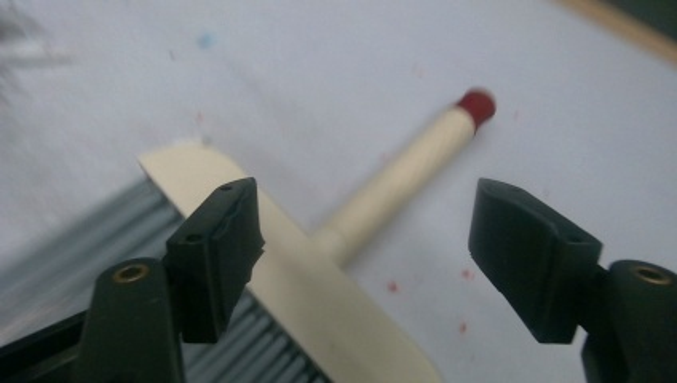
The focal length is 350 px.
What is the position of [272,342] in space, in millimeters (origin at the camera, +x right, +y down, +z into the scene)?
(-26, 60, 138)

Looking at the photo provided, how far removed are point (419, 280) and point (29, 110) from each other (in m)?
0.203

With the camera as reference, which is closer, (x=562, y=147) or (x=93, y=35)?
(x=93, y=35)

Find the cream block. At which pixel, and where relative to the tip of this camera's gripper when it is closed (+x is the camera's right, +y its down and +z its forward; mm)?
(304,280), offset (-22, 29, 27)

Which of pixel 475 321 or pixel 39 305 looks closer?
pixel 39 305

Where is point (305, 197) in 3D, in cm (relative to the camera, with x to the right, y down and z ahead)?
(-1.6, 0.3, 17.4)

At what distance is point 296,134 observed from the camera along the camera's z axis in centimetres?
19.1

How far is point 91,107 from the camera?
0.569 feet

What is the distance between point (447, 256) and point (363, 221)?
0.047 meters

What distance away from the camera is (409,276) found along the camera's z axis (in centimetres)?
16.4

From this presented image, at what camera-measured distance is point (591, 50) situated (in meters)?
0.291

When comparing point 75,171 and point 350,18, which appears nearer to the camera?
point 75,171

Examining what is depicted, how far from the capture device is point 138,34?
203 mm

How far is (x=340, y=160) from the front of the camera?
0.618 feet

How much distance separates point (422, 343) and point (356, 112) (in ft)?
0.424

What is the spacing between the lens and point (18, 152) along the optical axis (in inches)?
6.10

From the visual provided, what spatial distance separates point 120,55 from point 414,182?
179 millimetres

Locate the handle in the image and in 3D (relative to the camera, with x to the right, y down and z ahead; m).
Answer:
(399, 184), at (0.033, -0.004, 0.185)

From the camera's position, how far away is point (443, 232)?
0.179m
